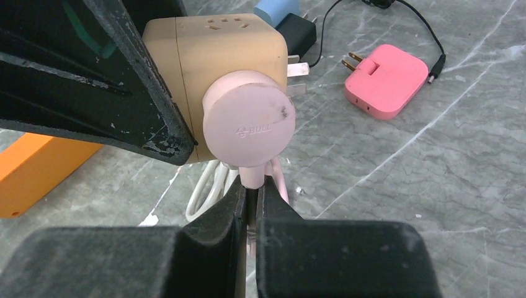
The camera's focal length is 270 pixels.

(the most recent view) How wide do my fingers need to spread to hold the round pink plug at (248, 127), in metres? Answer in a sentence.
The real-world width of the round pink plug at (248, 127) is close to 0.037 m.
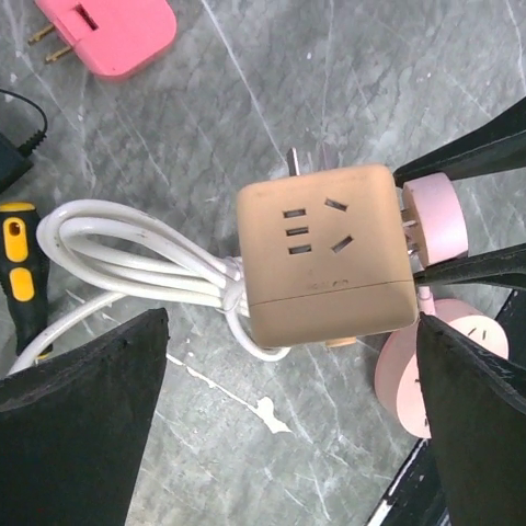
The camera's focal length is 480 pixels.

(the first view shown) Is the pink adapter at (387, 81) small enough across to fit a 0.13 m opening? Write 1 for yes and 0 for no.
1
